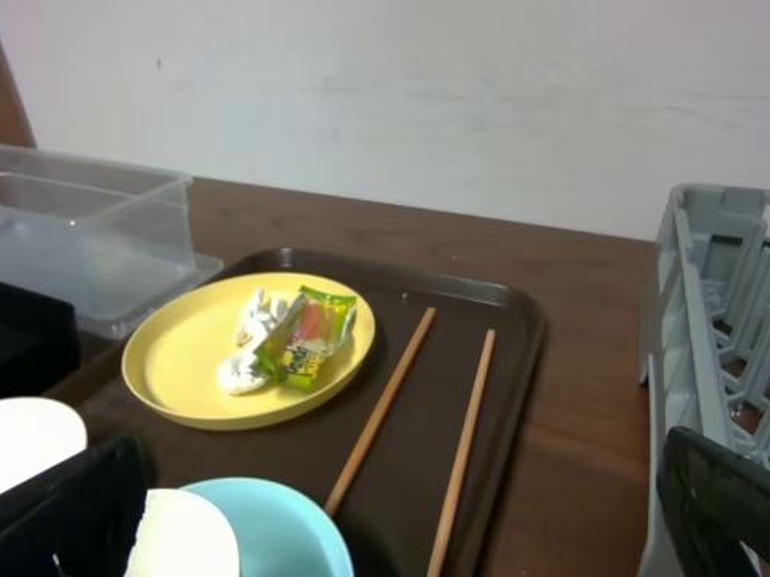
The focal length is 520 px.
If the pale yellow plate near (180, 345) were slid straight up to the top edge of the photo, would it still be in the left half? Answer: yes
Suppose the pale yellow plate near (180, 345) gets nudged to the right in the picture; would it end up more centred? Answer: yes
